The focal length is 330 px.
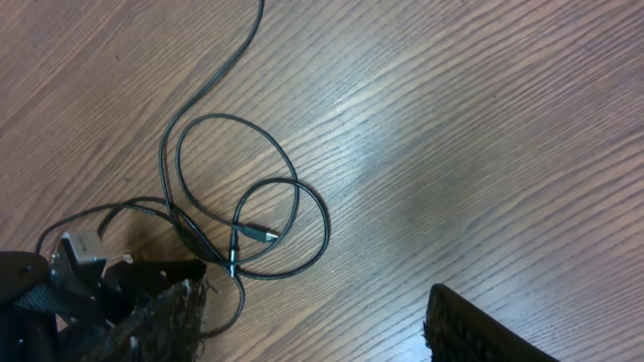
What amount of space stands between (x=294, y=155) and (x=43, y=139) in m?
0.31

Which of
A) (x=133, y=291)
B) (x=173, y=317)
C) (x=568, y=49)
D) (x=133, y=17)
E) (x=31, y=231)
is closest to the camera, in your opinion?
(x=173, y=317)

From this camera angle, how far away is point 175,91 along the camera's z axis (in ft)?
1.14

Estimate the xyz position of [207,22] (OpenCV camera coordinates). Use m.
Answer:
(-0.115, -0.162, 0.334)

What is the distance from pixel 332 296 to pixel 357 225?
0.262ft

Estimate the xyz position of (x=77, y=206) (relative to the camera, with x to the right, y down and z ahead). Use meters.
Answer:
(-0.289, 0.033, 0.388)

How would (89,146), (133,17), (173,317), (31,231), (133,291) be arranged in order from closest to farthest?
1. (173,317)
2. (133,291)
3. (133,17)
4. (89,146)
5. (31,231)

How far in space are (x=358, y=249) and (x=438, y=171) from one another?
109 mm

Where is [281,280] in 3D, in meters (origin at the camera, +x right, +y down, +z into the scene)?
(-0.040, 0.107, 0.347)

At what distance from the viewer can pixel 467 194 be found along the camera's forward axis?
0.30 m

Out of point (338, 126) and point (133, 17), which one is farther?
point (133, 17)

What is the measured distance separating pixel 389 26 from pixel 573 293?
11.65 inches

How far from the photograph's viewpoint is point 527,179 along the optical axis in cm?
29.2

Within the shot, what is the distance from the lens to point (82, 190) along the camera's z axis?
1.261 feet

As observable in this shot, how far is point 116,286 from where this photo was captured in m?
0.26

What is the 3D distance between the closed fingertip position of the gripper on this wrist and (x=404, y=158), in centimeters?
23.7

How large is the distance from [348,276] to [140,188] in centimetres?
25.2

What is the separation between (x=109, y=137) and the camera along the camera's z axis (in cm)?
37.0

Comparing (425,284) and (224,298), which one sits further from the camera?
(224,298)

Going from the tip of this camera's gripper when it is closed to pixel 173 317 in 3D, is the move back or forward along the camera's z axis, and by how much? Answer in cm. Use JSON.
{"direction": "back", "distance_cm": 2.2}

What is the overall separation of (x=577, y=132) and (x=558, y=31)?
3.44 inches

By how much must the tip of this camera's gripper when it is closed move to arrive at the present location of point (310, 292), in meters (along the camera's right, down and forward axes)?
(-0.009, 0.083, 0.248)

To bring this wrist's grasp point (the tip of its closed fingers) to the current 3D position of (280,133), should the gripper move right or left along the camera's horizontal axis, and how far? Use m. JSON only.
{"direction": "left", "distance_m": 0.039}

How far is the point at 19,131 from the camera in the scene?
393mm

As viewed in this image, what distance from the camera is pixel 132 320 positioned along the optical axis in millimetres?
66

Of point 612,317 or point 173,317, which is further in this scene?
point 612,317

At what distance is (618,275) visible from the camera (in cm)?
28.6
